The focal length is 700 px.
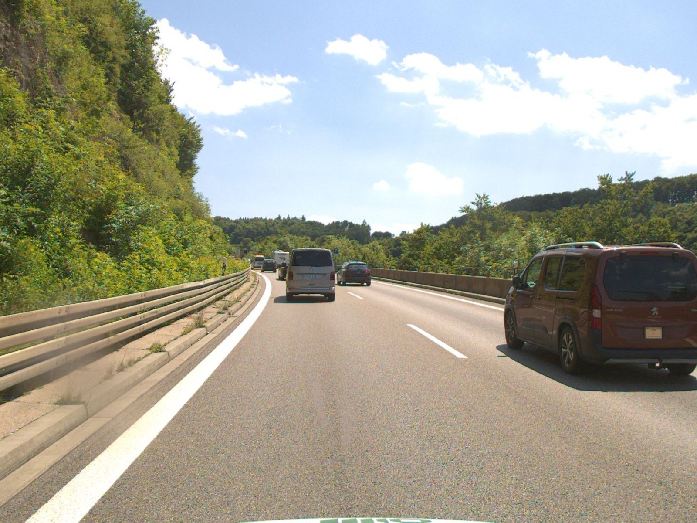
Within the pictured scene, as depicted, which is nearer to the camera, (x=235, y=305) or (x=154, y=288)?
(x=154, y=288)

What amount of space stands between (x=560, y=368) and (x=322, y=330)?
20.9ft

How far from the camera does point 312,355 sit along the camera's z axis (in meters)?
11.3

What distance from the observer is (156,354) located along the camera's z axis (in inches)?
410

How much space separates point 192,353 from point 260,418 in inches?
198

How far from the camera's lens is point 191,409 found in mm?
7184

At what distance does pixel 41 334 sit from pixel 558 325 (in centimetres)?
719

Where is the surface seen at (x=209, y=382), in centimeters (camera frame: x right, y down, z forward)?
(-176, 145, 885)

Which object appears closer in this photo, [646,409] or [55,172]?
[646,409]

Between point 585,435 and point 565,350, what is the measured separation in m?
4.26

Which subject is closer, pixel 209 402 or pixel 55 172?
pixel 209 402

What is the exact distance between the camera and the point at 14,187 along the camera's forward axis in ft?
39.5

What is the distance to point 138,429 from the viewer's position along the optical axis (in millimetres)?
6322

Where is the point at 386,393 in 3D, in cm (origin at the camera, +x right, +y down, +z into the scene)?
(44, 147, 823)

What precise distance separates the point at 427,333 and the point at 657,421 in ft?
27.3

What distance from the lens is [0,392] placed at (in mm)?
6369

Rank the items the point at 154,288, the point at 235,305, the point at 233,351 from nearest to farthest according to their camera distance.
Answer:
the point at 233,351 → the point at 154,288 → the point at 235,305

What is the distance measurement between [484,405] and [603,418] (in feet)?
3.92

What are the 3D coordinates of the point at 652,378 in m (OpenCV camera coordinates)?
(4.12, 1.50, 9.60)

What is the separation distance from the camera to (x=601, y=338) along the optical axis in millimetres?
8989

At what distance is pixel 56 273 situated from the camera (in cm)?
1268

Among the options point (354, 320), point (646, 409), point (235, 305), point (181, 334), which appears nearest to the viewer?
point (646, 409)

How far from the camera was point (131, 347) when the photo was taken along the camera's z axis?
1091cm
